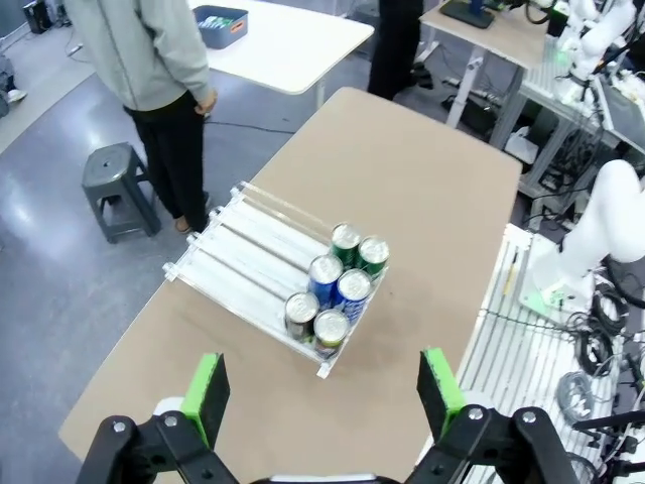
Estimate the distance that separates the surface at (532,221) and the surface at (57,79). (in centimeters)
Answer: 417.7 centimeters.
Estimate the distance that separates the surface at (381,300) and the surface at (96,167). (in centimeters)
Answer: 150.2 centimeters.
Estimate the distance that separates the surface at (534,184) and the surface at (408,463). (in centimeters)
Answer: 186.5 centimeters.
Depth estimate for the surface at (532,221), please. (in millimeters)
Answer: 1858 millimeters.
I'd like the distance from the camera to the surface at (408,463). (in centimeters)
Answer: 54.8 centimeters.
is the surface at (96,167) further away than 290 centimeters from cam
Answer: No.
